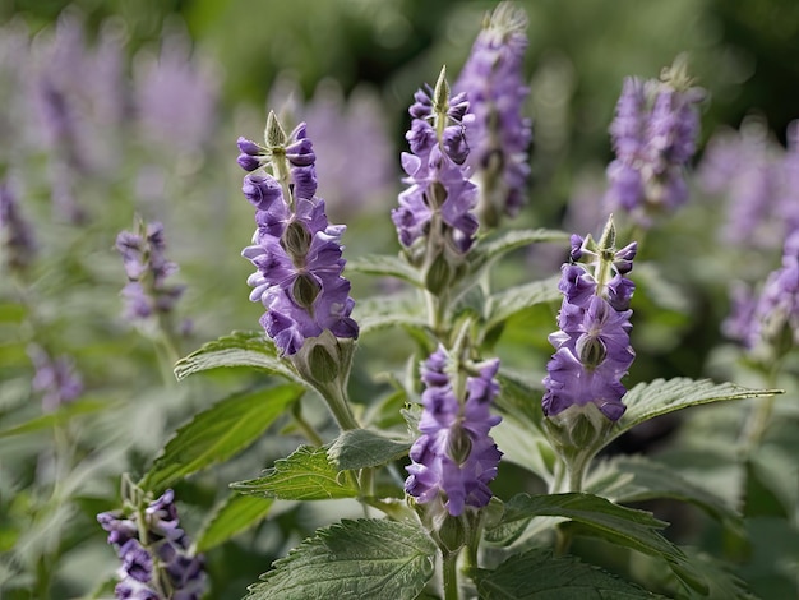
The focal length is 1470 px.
<question>From the camera, how far is the green leaf seen at (608, 526)?
a. 151cm
b. 21cm
c. 41cm
d. 79cm</question>
<answer>c</answer>
<question>Is the surface at (319, 488) more distant from the camera than 30cm?
a. Yes
b. No</question>
<answer>a</answer>
<question>Say the depth of the surface at (283, 278).
a. 88cm
b. 42cm</question>
<answer>b</answer>
